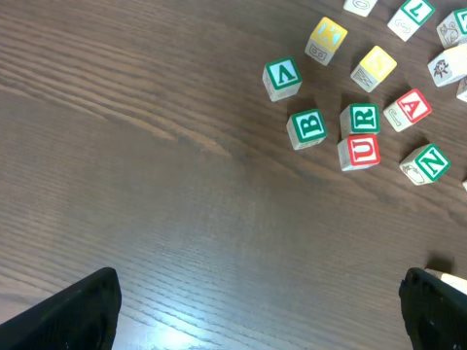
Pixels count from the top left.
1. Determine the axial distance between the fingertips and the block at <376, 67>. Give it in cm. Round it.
Approximately 27 cm.
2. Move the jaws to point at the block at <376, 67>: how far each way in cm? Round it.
Correction is 12 cm right and 3 cm up.
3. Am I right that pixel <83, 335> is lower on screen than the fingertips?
Yes.
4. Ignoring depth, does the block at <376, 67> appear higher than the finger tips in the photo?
Yes.
